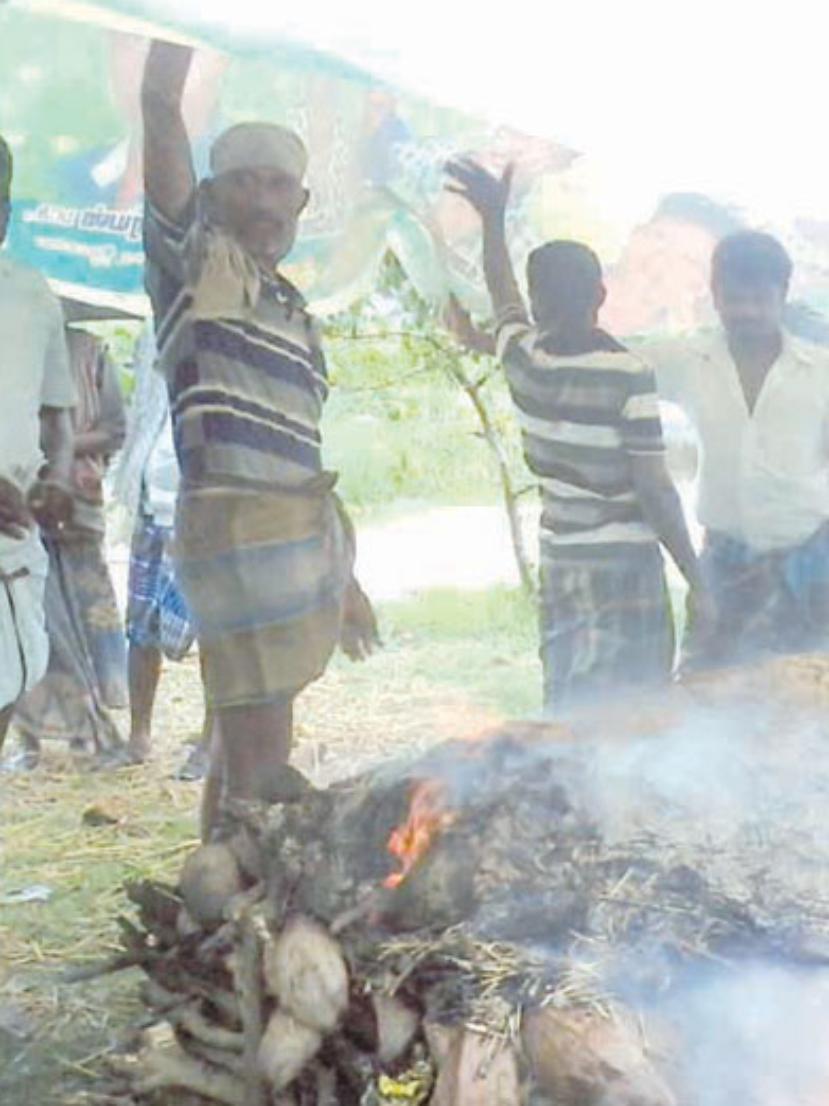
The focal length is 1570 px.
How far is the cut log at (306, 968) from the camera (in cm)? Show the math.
Edge pixels: (307, 918), (307, 1026)
True size ≈ 20.5 cm
Size in the image = 1026 - 918 = 108 px
Depth = focal length · true size / size in the image = 1570 · 20.5 / 108 = 298.0 cm
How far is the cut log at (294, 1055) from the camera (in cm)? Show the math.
Edge pixels: (308, 1025), (271, 1088)
True size ≈ 13.9 cm
Size in the image = √((308 - 271)² + (1088 - 1025)²) = 73 px
Depth = focal length · true size / size in the image = 1570 · 13.9 / 73 = 298.9 cm
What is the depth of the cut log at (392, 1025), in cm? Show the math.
Edge pixels: (390, 995), (396, 1063)
True size ≈ 12.7 cm
Size in the image = √((396 - 390)² + (1063 - 995)²) = 68 px
Depth = focal length · true size / size in the image = 1570 · 12.7 / 68 = 293.2 cm
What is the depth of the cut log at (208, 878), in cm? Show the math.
Edge pixels: (211, 843), (211, 923)
True size ≈ 17.4 cm
Size in the image = 923 - 843 = 80 px
Depth = focal length · true size / size in the image = 1570 · 17.4 / 80 = 341.5 cm
